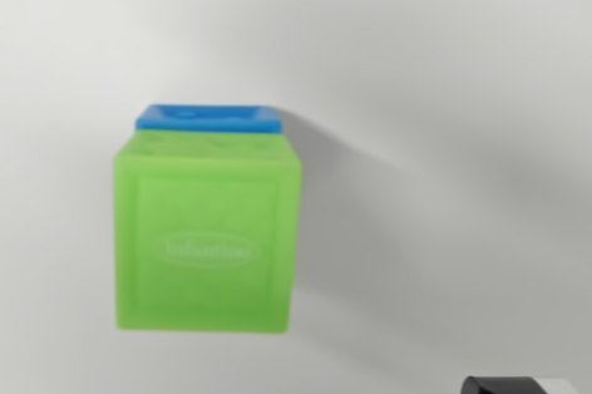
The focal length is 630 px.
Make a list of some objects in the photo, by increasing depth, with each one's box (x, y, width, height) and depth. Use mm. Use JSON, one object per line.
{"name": "green block", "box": [114, 130, 187, 203], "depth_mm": 185}
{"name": "blue block", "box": [135, 104, 147, 29], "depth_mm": 242}

